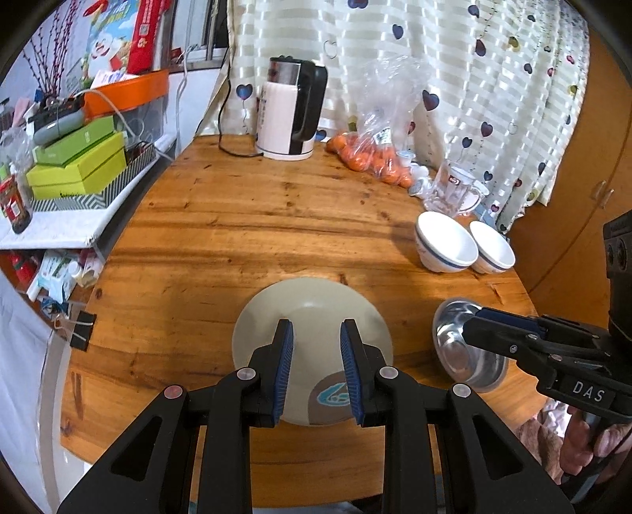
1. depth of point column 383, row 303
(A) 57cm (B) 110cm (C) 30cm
C
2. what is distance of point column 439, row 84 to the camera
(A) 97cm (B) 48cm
B
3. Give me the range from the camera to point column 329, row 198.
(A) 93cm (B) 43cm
B
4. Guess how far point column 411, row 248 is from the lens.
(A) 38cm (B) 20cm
A
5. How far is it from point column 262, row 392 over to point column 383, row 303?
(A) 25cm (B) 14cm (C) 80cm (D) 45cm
A
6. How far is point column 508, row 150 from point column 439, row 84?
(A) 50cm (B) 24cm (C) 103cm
A
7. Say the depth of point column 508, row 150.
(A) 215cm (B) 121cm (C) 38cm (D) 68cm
D
